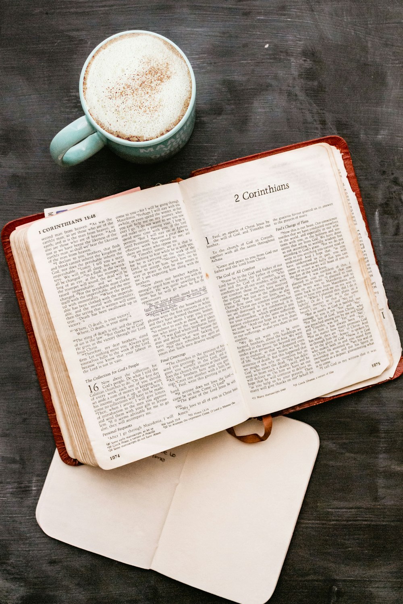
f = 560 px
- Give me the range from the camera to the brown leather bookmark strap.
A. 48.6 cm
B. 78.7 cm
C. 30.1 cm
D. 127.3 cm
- A. 48.6 cm
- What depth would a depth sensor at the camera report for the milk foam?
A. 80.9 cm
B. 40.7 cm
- B. 40.7 cm
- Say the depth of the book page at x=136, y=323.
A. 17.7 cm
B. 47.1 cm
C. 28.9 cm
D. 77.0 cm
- B. 47.1 cm
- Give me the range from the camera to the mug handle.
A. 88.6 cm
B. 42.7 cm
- B. 42.7 cm
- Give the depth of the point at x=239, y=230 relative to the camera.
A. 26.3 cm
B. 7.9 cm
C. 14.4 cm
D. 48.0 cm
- D. 48.0 cm
